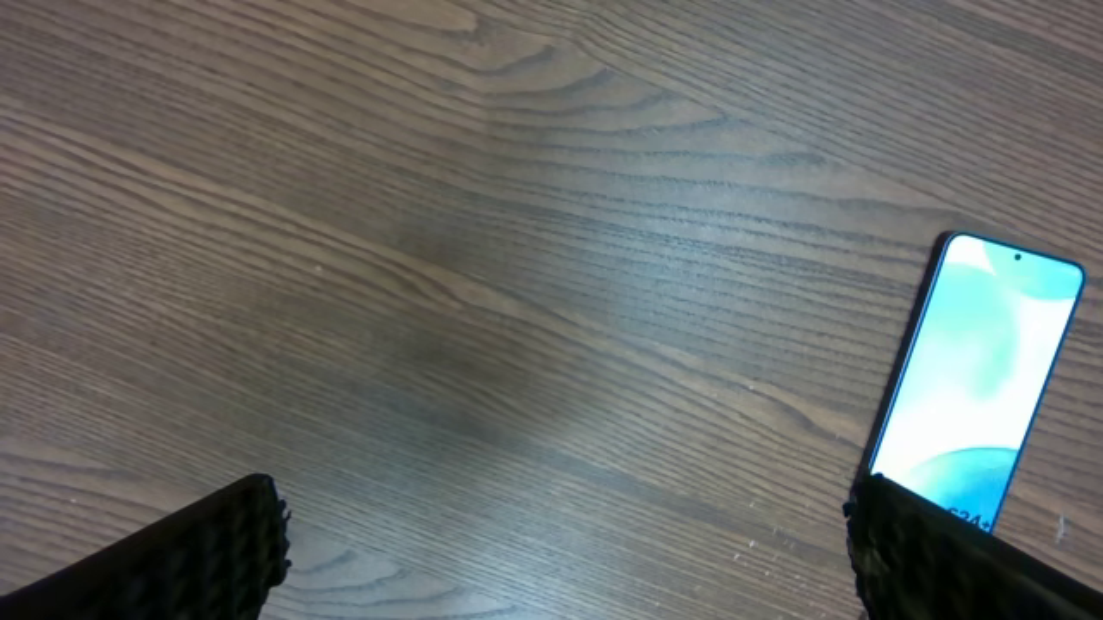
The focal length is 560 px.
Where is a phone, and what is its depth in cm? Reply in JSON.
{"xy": [1002, 290], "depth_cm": 28.3}
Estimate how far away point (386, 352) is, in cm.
29.1
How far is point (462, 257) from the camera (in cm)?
28.6
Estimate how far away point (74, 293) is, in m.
0.286
